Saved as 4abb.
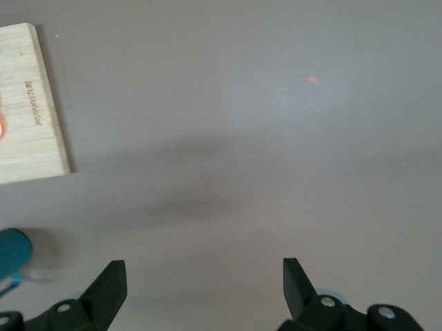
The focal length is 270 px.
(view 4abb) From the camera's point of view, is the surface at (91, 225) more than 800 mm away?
No
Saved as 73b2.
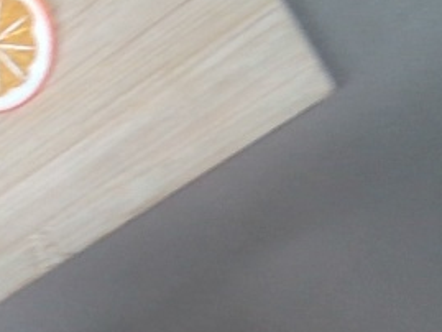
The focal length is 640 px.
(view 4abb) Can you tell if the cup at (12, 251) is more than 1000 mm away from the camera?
No
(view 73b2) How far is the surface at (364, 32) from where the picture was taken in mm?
Roughly 286 mm
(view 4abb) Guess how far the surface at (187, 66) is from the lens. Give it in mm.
Roughly 408 mm
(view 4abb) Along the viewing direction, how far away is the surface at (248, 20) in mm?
Roughly 391 mm
